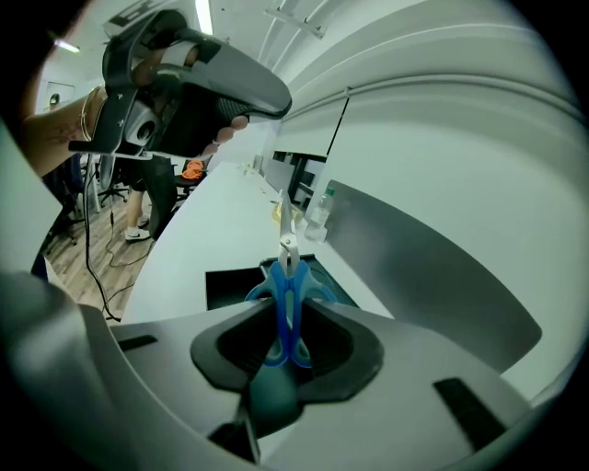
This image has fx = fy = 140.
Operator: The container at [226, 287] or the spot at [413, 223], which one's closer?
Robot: The container at [226, 287].
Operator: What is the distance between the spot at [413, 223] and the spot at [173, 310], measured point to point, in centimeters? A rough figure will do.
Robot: About 55 cm.
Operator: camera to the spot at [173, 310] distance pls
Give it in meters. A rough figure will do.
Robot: About 0.18 m.
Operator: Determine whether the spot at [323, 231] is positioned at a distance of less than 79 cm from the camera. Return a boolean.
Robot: True
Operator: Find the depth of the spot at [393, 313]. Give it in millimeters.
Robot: About 311 mm.
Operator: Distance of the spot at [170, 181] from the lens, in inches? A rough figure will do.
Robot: About 32 in.
